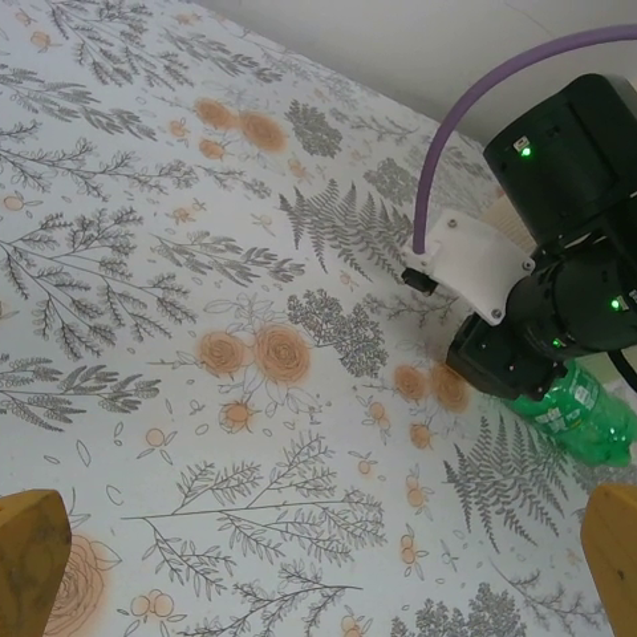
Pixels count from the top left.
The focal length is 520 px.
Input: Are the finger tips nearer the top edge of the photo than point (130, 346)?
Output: No
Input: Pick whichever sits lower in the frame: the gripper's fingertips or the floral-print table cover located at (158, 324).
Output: The gripper's fingertips
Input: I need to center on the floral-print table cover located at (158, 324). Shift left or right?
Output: left
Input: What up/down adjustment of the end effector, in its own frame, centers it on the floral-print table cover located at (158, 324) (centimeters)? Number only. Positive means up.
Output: -5.9
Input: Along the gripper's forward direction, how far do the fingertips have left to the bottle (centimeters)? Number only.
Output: 26.7
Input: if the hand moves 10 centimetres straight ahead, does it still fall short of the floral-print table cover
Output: Yes
